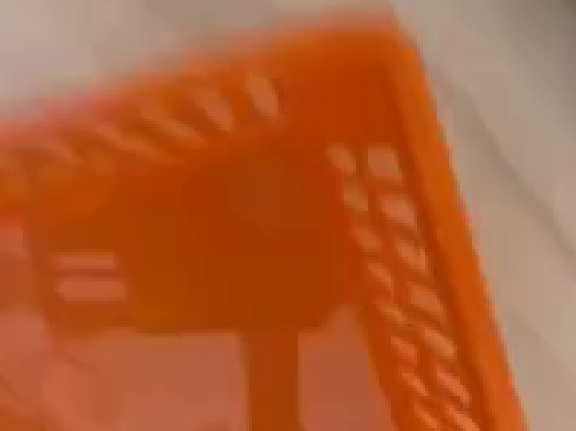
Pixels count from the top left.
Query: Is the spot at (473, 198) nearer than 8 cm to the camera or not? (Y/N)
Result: N
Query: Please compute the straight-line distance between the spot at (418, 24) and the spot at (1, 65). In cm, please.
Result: 7.7 cm
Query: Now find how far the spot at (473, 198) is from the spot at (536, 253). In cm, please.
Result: 1.9 cm
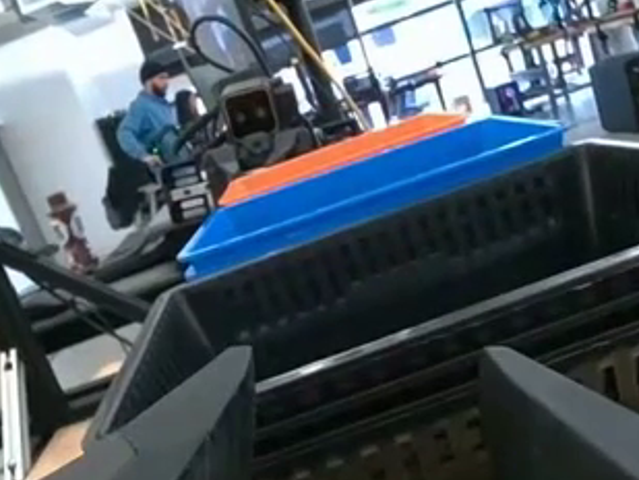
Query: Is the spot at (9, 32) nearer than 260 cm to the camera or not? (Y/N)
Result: N
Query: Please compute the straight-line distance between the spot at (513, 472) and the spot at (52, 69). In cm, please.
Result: 583.6 cm
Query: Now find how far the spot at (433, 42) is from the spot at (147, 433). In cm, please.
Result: 567.4 cm
